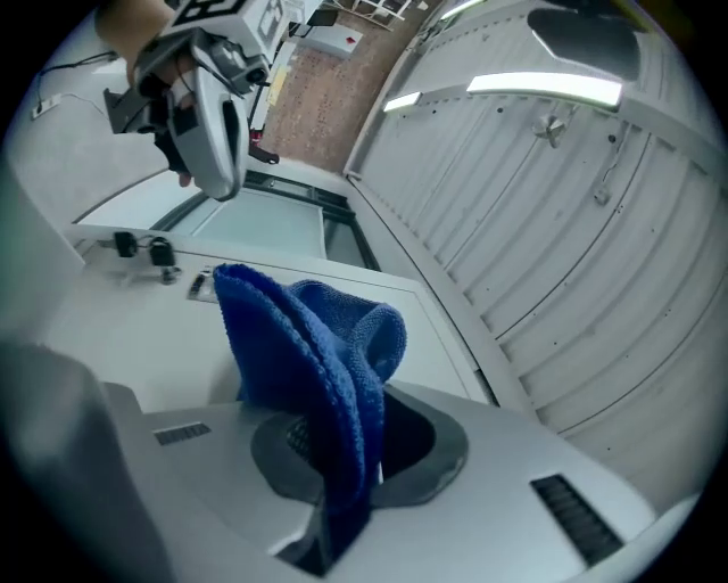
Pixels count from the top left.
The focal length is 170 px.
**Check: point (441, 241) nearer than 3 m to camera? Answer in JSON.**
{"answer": true}

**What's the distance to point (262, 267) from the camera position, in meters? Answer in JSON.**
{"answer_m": 0.16}

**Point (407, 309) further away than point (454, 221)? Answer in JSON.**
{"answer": false}

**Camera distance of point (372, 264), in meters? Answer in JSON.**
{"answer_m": 2.00}

